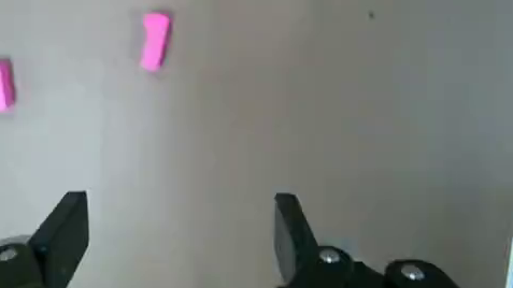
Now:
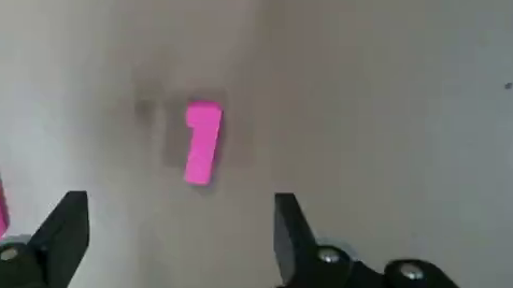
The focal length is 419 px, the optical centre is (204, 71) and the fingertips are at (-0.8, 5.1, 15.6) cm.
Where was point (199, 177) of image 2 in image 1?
[150, 64]
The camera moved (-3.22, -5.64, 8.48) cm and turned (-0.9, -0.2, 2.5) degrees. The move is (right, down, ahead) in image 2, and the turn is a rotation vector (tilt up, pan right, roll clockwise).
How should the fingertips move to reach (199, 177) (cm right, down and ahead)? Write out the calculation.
Match in image 1: (150, 64)
Lens distortion: small
With the camera's turn undone = (150, 64) rotated by (0.9, 0.2, -2.5) degrees = (151, 60)
Parallax in y = 60 - 177 = -117 px
Pixels from centre = 60 - 71 = -11 px
Depth = (focal length * move down - pixels from centre * move ahead) / parallax = (419 * (-5.64) - (-11) * 8.48) / (-117) = (-2363.16 - (-93.28)) / (-117) = -2269.88 / (-117) = 19.4 cm
Right of the camera = (x - centre x) * depth / focal length = (199 - 204) * 19.4 / 419 = -0.2 cm
Down from the camera = (y - centre y) * depth / focal length = (177 - 71) * 19.4 / 419 = 4.9 cm
Offset = (right, down, depth) - fingertips = (-0.2, 4.9, 19.4) - (-0.8, 5.1, 15.6) = (0.6, -0.2, 3.8) cm
If I closed now, would that point be between the fingertips? no
